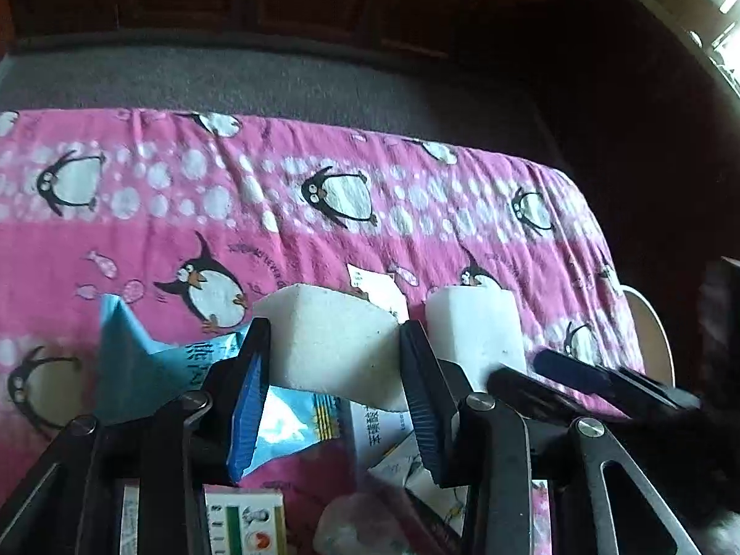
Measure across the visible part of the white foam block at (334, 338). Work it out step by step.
True span ≈ 3.2 cm
Opposite edges: (322, 392), (345, 295)
Span in the image = √((345 − 322)² + (392 − 295)²) = 100 px
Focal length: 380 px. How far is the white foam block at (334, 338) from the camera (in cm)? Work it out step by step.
Depth = focal length × true span ÷ span in the image = 380 × 3.2 ÷ 100 = 12.2 cm
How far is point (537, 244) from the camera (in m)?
0.306
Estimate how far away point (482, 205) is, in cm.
30.6
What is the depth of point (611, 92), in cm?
102.2
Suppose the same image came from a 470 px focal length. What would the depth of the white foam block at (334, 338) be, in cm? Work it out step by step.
Depth = focal length × true span ÷ span in the image = 470 × 3.2 ÷ 100 = 15.0 cm
